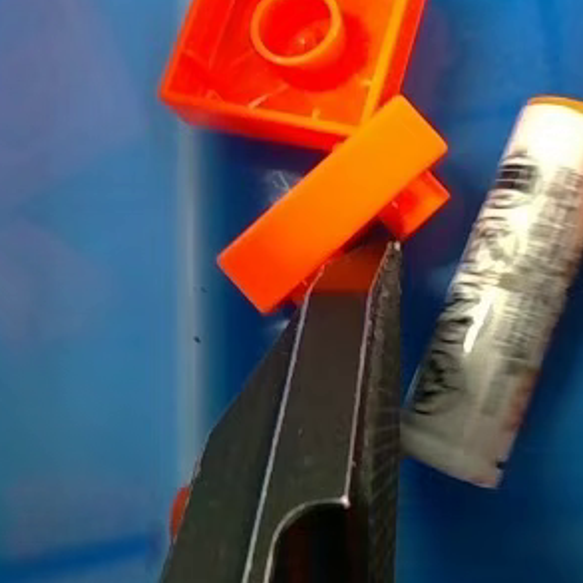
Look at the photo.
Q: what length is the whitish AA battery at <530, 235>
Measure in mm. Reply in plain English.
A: Measured along its longest side, the whitish AA battery at <530, 235> is about 50 mm.
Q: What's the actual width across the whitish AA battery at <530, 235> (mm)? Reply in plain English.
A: The span of the whitish AA battery at <530, 235> from edge to edge is 14 mm.
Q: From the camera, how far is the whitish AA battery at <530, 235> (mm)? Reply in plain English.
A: From where the picture was taken, the whitish AA battery at <530, 235> is about 100 mm away.
